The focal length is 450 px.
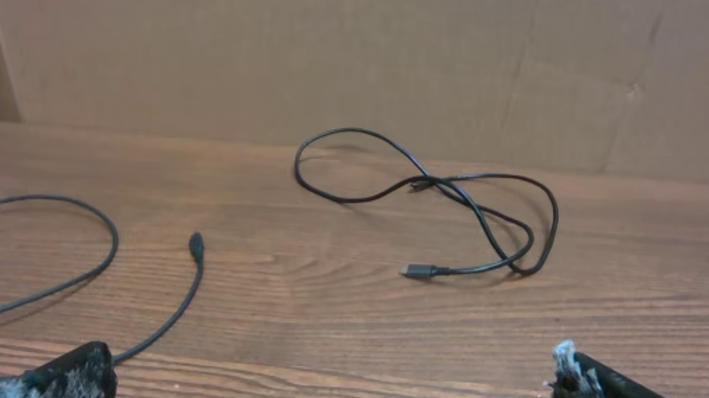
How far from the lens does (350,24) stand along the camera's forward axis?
1.807 feet

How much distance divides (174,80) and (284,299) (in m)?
0.382

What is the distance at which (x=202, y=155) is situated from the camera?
22.73 inches

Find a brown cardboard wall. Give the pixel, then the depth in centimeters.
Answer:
[311, 43], 56.3 centimeters

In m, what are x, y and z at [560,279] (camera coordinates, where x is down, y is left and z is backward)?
(0.071, -0.183, -0.405)

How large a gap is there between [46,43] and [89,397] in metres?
0.652

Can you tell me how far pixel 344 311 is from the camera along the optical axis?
1.142 ft

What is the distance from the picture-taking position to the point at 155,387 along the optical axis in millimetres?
274

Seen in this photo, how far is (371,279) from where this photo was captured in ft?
1.258

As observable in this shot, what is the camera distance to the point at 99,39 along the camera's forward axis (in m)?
0.572

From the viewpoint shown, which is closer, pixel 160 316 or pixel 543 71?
pixel 160 316

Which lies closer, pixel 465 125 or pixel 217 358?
pixel 217 358

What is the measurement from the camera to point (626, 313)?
37.0cm

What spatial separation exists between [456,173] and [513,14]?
19.7cm

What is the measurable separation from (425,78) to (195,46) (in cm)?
29.3

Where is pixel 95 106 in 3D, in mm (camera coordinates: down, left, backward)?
(-128, 358, -615)

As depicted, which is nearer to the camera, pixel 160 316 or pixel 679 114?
pixel 160 316

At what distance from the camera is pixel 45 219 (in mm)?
424
